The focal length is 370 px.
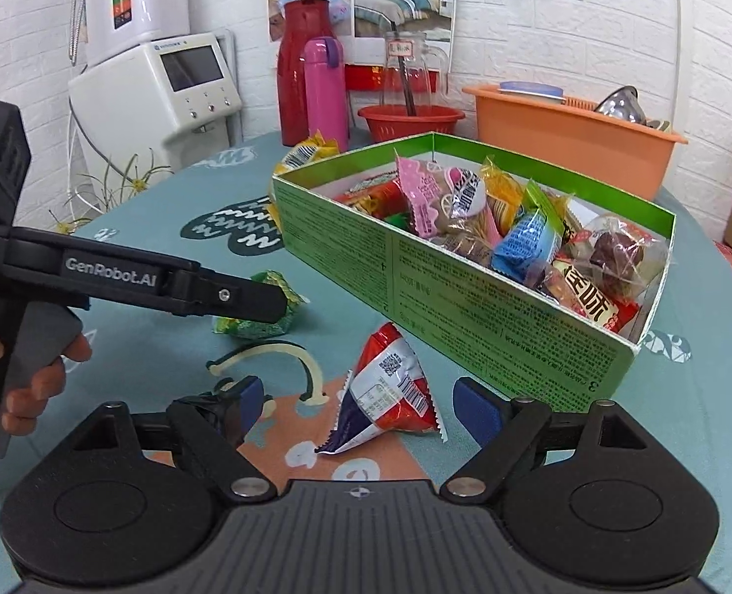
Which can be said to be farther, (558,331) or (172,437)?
(558,331)

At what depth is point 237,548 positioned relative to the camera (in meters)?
0.041

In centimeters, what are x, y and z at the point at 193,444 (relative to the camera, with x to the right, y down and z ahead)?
(-3.6, 3.1, 6.7)

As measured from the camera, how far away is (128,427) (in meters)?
0.068

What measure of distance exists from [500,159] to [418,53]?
323 mm

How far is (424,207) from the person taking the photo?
0.680 ft

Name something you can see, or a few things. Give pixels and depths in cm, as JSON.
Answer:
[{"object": "red-and-white packet", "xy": [391, 390], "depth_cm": 15.1}]

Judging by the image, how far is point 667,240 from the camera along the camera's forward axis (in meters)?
0.229

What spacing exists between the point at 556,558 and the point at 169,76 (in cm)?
82.6

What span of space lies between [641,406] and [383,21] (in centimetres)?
70.3

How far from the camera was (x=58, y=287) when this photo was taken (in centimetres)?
9.5

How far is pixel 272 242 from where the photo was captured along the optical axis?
33.3 centimetres

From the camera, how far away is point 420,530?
0.153ft

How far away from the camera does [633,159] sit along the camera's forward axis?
343mm

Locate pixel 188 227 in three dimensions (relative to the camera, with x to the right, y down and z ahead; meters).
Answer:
(-0.197, -0.076, 0.371)

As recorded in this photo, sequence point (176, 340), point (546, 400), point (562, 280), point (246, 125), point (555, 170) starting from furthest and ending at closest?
point (246, 125)
point (555, 170)
point (176, 340)
point (562, 280)
point (546, 400)

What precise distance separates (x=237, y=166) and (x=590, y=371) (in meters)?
0.581

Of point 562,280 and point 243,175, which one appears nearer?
point 562,280
